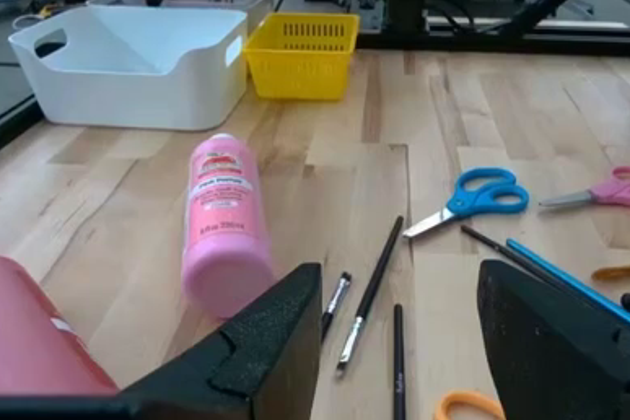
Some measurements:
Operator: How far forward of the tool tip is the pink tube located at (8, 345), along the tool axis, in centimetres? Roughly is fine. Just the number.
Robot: 8
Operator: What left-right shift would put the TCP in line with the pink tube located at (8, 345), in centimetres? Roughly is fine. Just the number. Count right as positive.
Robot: -15
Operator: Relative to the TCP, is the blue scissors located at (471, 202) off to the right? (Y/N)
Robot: Y
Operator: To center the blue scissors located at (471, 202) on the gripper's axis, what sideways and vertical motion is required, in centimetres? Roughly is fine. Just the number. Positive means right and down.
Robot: 8, 9
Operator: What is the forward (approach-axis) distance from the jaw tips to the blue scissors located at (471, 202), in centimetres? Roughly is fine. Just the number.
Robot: 27
